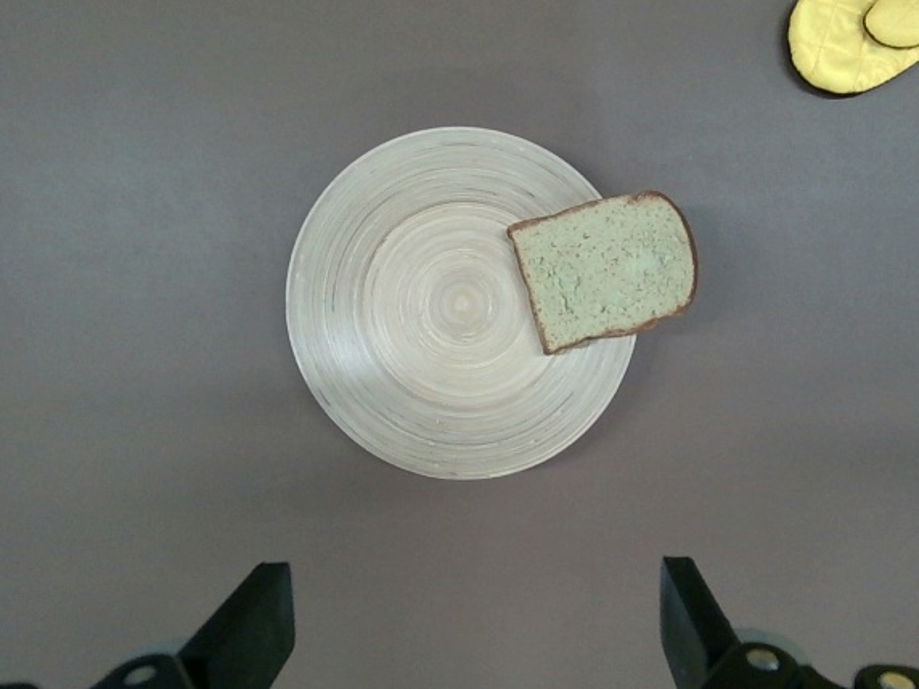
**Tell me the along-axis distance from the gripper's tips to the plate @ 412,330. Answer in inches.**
Roughly 16.0in ahead of the tips.

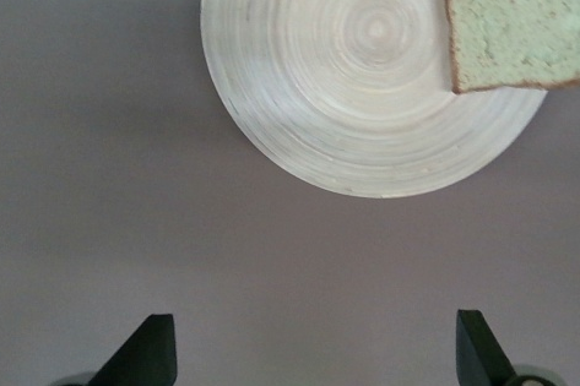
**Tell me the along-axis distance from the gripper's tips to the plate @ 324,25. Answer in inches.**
Roughly 10.9in ahead of the tips.

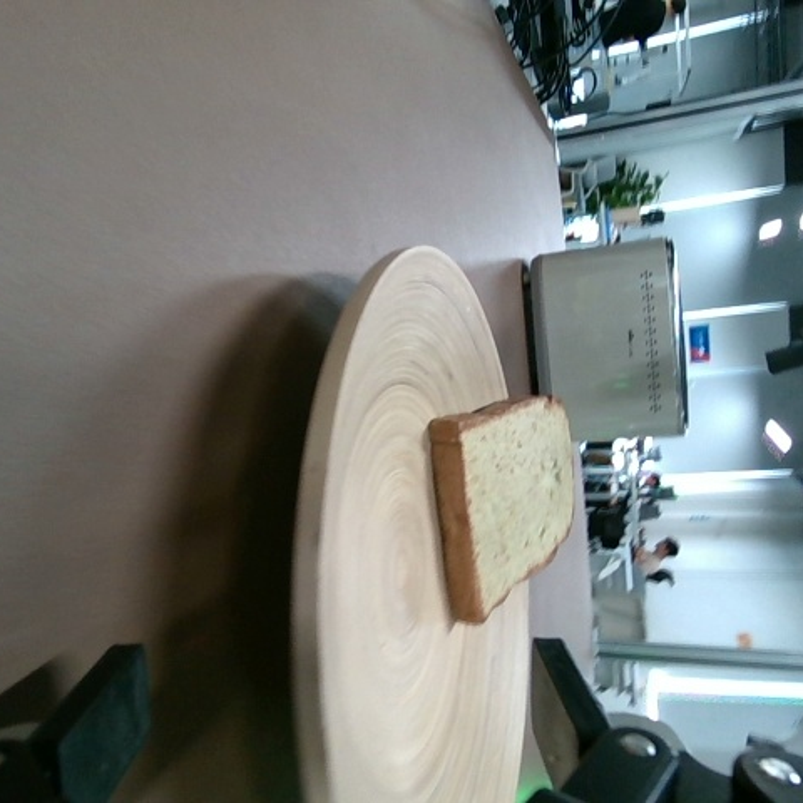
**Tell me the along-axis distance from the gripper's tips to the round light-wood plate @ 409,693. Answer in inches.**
Roughly 5.0in ahead of the tips.

